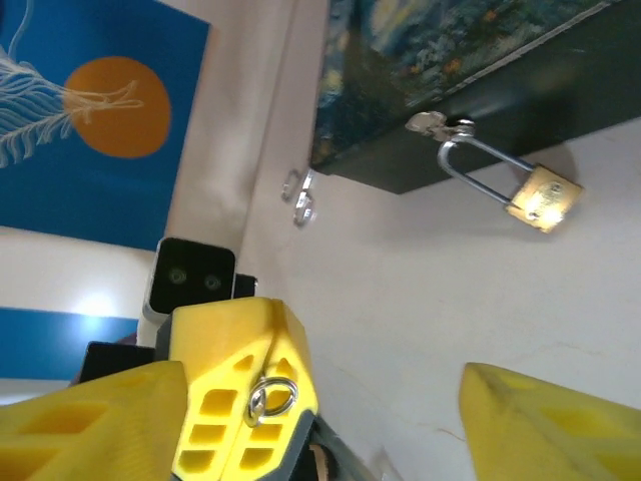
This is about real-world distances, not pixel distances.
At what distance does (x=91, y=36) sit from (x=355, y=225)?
1.803ft

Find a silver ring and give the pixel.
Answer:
(268, 395)

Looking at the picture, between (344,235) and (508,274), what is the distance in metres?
0.198

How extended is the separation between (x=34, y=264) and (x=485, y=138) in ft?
2.233

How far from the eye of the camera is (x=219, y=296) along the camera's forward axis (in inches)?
8.17

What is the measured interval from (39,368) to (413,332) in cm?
64.4

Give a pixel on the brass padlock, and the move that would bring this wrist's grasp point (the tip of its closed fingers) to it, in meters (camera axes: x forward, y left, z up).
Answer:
(542, 196), offset (0.110, -0.116, 0.056)

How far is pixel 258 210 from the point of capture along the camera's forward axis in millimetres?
672

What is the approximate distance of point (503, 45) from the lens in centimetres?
16.1

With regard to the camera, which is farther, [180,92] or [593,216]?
[180,92]

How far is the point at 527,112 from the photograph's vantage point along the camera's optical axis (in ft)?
0.634

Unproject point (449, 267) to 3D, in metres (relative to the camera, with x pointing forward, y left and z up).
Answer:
(0.277, -0.092, -0.019)

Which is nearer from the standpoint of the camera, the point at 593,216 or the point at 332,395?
the point at 593,216

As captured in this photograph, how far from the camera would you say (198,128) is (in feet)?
2.314

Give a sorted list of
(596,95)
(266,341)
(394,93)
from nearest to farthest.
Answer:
(266,341)
(596,95)
(394,93)

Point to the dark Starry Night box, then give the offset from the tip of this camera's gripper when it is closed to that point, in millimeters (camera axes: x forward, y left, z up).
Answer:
[470,60], offset (82, -67, 115)

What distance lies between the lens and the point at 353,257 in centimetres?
38.8

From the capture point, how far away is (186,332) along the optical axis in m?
0.124

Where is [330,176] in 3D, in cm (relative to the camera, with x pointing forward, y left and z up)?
(46.4, -1.4, 7.5)

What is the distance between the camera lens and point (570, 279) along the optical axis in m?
0.203
